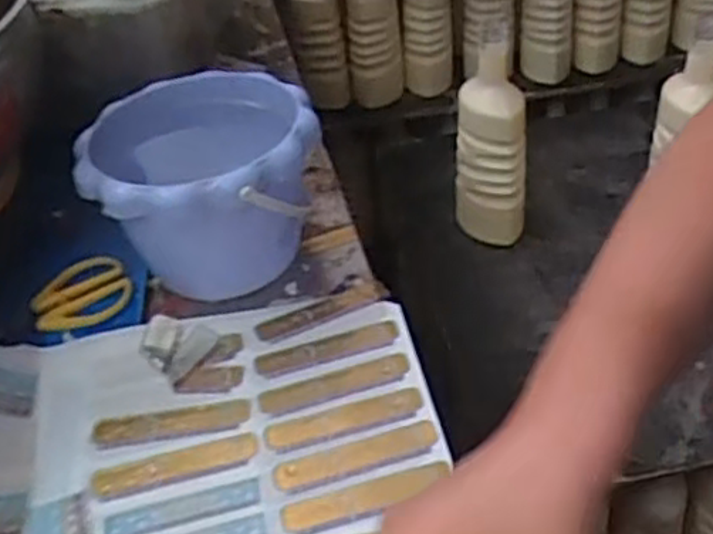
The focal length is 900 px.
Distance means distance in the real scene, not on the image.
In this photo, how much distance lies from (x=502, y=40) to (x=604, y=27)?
569 millimetres

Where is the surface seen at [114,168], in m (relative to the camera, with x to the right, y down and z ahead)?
(-0.182, -0.075, 0.686)

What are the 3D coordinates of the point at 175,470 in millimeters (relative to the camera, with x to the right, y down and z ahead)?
(-103, 116, 526)

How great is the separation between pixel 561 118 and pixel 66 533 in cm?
108.2

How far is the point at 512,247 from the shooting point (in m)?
1.048

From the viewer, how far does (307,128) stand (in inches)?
23.08

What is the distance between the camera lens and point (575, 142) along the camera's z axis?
1.295 meters

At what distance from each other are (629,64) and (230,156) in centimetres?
99.1

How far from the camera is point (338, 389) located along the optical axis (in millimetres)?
554

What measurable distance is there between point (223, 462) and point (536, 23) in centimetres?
106.6

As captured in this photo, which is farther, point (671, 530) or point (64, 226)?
point (671, 530)

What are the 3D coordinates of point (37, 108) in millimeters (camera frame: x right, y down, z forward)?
(-232, -116, 667)

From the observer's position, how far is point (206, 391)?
56.8 cm

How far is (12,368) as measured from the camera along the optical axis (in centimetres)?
58.0

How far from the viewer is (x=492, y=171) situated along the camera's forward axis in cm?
101.7

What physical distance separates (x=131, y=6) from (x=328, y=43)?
2.236 ft

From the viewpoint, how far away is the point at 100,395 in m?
0.572

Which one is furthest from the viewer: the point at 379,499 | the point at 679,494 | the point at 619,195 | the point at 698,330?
the point at 619,195

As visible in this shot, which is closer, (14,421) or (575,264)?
(14,421)

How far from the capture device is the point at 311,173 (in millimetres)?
738

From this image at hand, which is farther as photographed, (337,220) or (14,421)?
(337,220)

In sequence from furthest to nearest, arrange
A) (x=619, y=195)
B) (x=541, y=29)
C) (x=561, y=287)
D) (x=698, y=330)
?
(x=541, y=29)
(x=619, y=195)
(x=561, y=287)
(x=698, y=330)

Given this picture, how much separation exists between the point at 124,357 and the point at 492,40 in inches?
21.89
